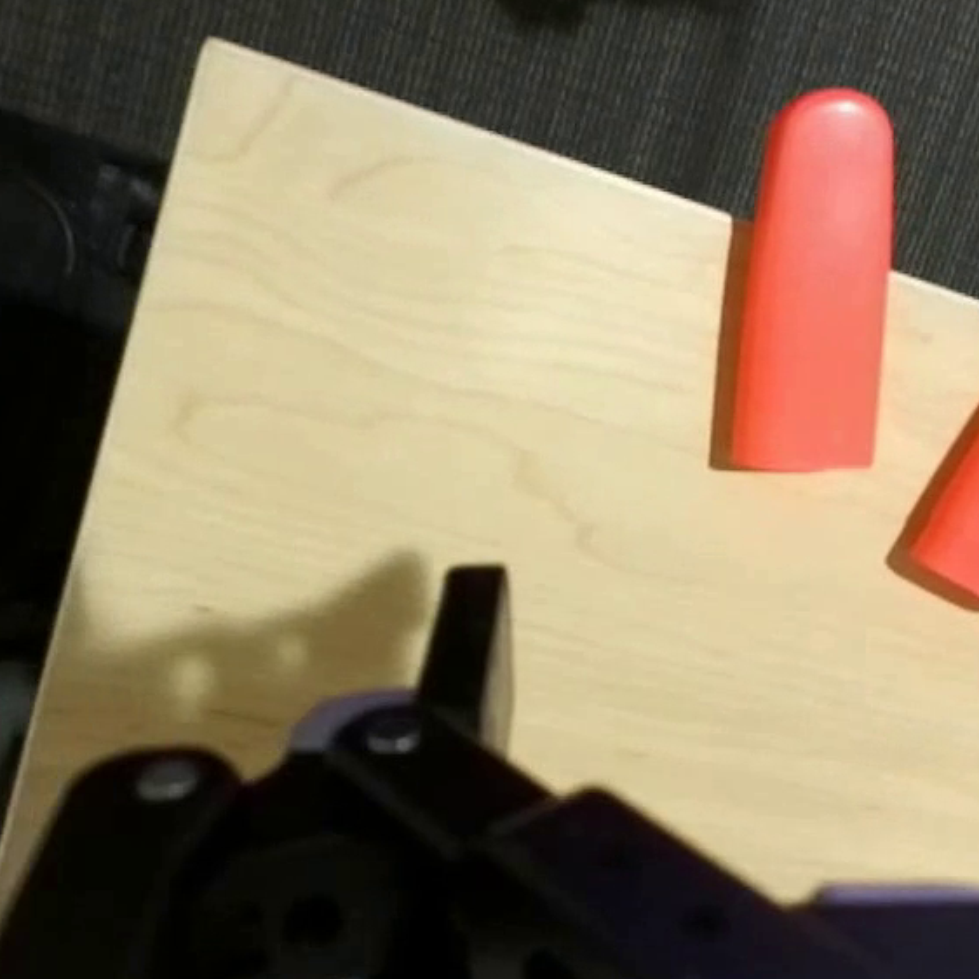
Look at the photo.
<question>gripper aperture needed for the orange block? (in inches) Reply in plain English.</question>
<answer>The orange block is approximately 1.8in in width.</answer>
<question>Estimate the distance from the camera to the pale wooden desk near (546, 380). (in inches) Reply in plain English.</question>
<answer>The pale wooden desk has a depth from the camera of 14.5in.</answer>
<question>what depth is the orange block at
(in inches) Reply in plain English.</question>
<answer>In camera coordinates, the orange block has a depth of 14.3in.</answer>
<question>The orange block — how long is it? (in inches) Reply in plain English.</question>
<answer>The real-world length of the orange block comes to approximately 4.3in.</answer>
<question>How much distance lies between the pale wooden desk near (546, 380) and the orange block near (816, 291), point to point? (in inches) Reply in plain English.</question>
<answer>Taking depth into account, the pale wooden desk and the orange block are 3.2in apart.</answer>
